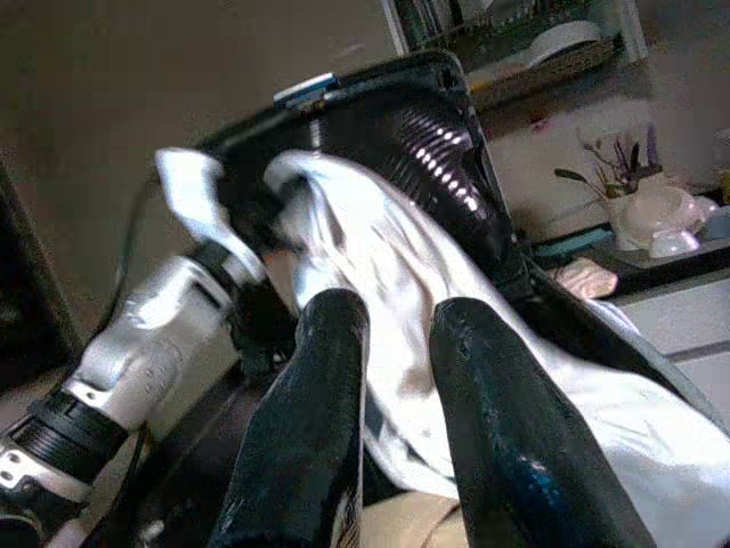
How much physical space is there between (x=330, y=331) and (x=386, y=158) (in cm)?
68.3

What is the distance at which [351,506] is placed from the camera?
0.061m

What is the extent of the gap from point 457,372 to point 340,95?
76.0 cm

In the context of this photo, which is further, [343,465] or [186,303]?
[186,303]

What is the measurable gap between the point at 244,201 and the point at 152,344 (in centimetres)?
13.3

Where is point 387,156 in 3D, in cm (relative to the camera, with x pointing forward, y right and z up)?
(73.8, 3.7, 17.8)

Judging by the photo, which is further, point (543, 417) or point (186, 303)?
point (186, 303)

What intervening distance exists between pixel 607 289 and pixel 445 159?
0.412m

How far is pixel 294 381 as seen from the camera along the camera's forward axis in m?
0.070

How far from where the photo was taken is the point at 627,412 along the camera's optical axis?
0.331m

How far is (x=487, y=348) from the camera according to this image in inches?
3.05

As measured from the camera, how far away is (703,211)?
0.877m

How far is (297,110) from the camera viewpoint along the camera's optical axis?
0.794 m

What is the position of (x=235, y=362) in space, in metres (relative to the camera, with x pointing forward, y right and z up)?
(0.822, -0.230, -0.169)

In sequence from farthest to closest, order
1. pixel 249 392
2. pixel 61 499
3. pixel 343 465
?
pixel 249 392, pixel 61 499, pixel 343 465

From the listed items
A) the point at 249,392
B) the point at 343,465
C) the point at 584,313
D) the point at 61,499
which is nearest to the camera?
the point at 343,465

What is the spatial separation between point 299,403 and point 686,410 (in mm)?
361

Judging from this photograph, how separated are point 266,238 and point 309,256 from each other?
1.70 inches

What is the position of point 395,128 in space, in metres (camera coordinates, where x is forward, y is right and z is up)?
(0.743, 0.050, 0.225)

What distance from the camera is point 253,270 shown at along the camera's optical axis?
38.2 centimetres

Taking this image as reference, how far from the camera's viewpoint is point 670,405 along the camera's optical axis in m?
0.329

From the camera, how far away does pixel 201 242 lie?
1.231 ft

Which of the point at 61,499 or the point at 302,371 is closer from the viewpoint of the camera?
the point at 302,371
